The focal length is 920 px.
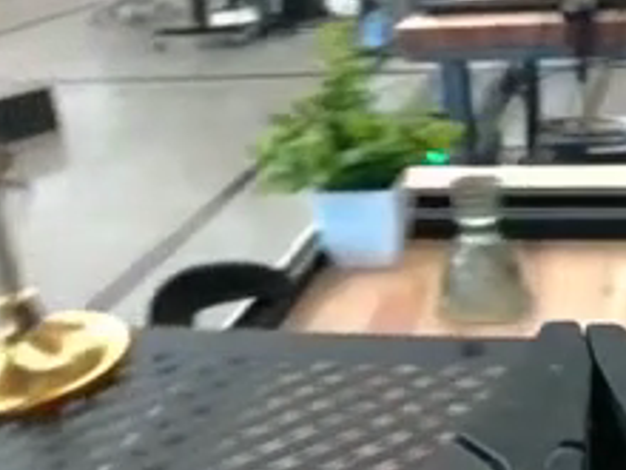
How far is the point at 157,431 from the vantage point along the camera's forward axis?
0.326m

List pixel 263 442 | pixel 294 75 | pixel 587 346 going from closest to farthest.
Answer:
pixel 587 346, pixel 263 442, pixel 294 75

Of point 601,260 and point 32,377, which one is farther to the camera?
point 601,260

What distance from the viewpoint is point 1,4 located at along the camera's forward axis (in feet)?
19.248

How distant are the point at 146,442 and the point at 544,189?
0.577m

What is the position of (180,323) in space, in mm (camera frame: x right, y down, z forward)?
(-89, 62, 680)

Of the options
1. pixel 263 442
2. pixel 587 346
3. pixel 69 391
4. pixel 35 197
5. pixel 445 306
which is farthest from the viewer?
pixel 35 197

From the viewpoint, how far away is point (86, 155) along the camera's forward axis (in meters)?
4.436

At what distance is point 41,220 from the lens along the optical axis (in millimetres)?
3700

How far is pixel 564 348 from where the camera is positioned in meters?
0.093

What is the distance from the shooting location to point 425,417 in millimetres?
307

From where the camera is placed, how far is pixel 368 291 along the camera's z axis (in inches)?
28.33

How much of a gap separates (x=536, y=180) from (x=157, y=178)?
3.238 m

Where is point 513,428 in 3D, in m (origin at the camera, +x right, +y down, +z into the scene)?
(0.017, 0.016, 0.075)

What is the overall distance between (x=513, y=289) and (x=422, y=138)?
0.494 ft

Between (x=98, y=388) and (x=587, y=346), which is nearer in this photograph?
(x=587, y=346)

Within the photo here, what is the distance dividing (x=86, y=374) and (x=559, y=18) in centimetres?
156.1

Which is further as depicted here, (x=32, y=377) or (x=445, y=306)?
(x=445, y=306)

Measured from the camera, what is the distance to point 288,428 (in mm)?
314

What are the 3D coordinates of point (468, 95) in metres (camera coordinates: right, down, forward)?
(0.334, -0.299, 1.954)

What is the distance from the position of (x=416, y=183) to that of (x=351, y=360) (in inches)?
20.22

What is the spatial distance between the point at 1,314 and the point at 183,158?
3.882 meters

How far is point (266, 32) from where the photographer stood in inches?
238.57
